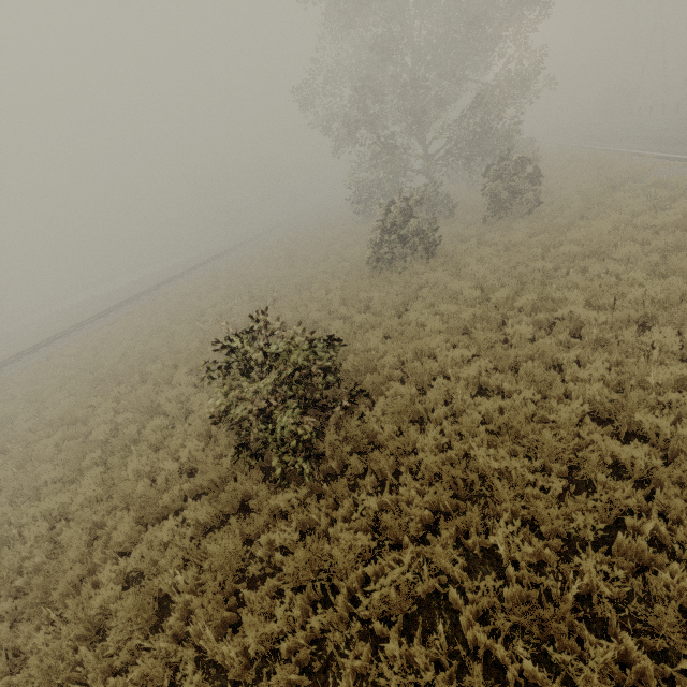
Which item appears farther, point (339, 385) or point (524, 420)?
point (339, 385)

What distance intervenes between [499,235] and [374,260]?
5722mm

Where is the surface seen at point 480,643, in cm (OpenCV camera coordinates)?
(133, 291, 333)

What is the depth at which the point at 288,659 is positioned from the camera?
13.8ft

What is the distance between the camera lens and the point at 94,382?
14.8m

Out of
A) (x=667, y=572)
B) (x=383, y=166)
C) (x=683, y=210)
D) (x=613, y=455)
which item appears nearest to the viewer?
(x=667, y=572)

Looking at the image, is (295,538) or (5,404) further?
(5,404)

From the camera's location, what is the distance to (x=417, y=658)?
3.65 metres

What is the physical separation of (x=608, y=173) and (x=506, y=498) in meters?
20.3

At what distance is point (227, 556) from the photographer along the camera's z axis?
5.25 metres

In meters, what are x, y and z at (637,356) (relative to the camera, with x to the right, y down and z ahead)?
(5.68, 0.26, 6.64)

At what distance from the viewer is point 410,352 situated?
8727mm

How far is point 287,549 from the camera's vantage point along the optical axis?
18.0 ft

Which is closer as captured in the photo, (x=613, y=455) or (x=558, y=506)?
(x=558, y=506)

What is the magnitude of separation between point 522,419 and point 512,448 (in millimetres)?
505

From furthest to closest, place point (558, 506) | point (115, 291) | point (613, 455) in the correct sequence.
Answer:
point (115, 291)
point (613, 455)
point (558, 506)

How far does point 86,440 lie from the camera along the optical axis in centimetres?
1030

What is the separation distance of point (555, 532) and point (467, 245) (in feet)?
44.4

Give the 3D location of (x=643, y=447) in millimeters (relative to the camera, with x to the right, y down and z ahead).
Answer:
(4108, 1418, 4703)

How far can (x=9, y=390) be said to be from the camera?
17.6m

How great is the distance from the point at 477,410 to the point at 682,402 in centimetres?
293
